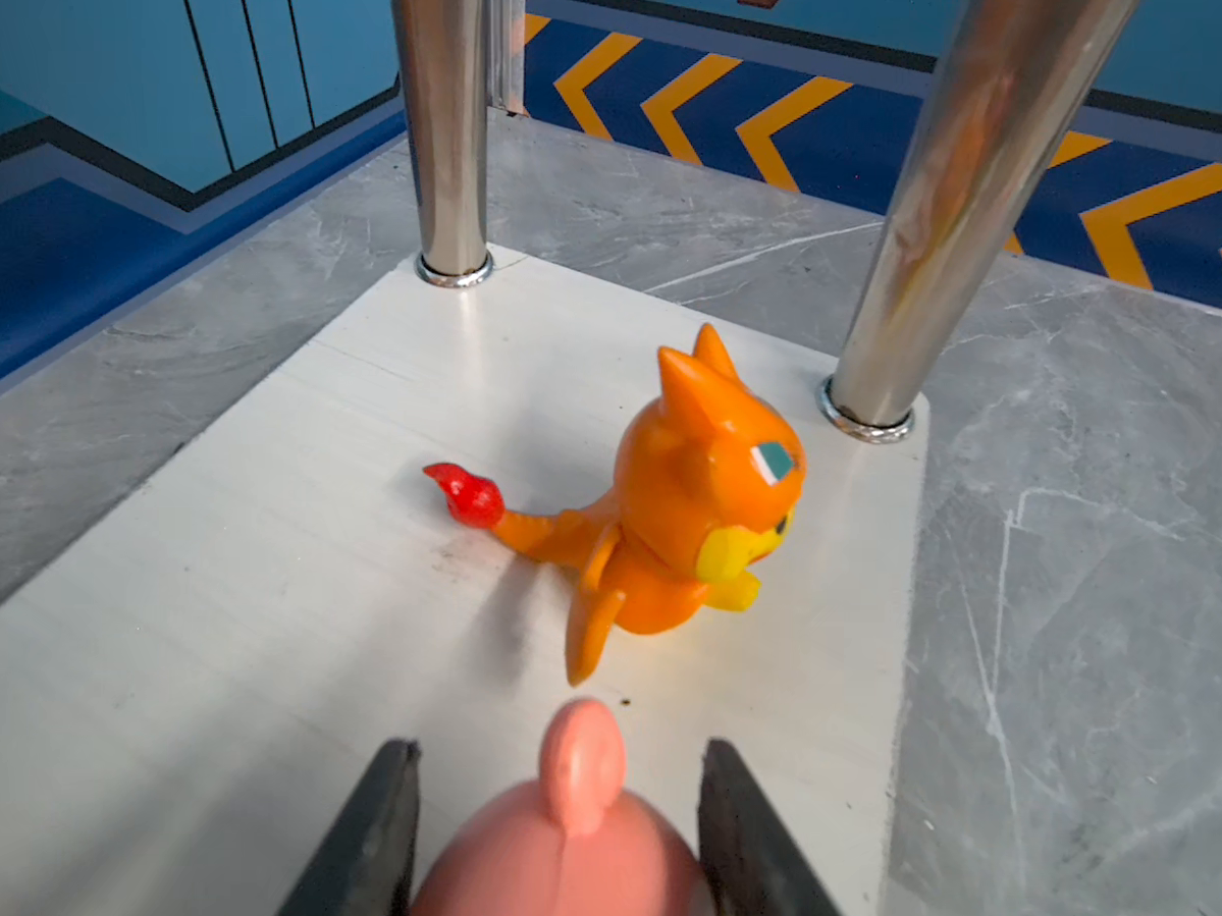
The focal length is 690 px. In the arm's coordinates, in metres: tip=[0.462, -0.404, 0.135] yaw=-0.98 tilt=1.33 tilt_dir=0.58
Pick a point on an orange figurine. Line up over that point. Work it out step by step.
Orange figurine: at (696, 509)
Where the gripper would land: (552, 784)
Error right in the picture ~ 0.028 m
Error up in the picture ~ 0.047 m
Picture right, in the arm's axes = (cos(yaw), sin(yaw)) = (cos(-0.98), sin(-0.98)) = (0.557, -0.830)
Picture up, in the arm's axes = (-sin(yaw), cos(yaw)) = (0.830, 0.557)
Move = error right * picture right + error up * picture up = 0.028 * (0.557, -0.830) + 0.047 * (0.830, 0.557) = (0.055, 0.003) m
Target = tip + move = (0.462, -0.404) + (0.055, 0.003) = (0.517, -0.401) m
Distance to move = sqrt(0.055**2 + 0.003**2) = 0.055 m
Lined up already (within 0.02 m)? 0.055 >= 0.02, so no
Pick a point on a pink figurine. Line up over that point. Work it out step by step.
Pink figurine: at (559, 892)
Where the gripper would land: (552, 784)
Error right in the picture ~ 0.000 m
Error up in the picture ~ -0.016 m
Picture right, in the arm's axes = (cos(yaw), sin(yaw)) = (cos(-0.98), sin(-0.98)) = (0.557, -0.830)
Picture up, in the arm's axes = (-sin(yaw), cos(yaw)) = (0.830, 0.557)
Move = error right * picture right + error up * picture up = 0.000 * (0.557, -0.830) + (-0.016) * (0.830, 0.557) = (-0.013, -0.009) m
Target = tip + move = (0.462, -0.404) + (-0.013, -0.009) = (0.449, -0.413) m
Distance to move = sqrt((-0.013)**2 + (-0.009)**2) = 0.016 m
Lined up already (within 0.02 m)? 0.016 < 0.02, so yes
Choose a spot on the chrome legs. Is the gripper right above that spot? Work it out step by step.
Chrome legs: at (446, 56)
Where the gripper would land: (552, 784)
Error right in the picture ~ -0.034 m
Error up in the picture ~ 0.192 m
Picture right, in the arm's axes = (cos(yaw), sin(yaw)) = (cos(-0.98), sin(-0.98)) = (0.557, -0.830)
Picture up, in the arm's axes = (-sin(yaw), cos(yaw)) = (0.830, 0.557)
Move = error right * picture right + error up * picture up = -0.034 * (0.557, -0.830) + 0.192 * (0.830, 0.557) = (0.140, 0.135) m
Target = tip + move = (0.462, -0.404) + (0.140, 0.135) = (0.602, -0.269) m
Distance to move = sqrt(0.140**2 + 0.135**2) = 0.194 m
Lined up (within 0.02 m)? 0.194 >= 0.02, so no
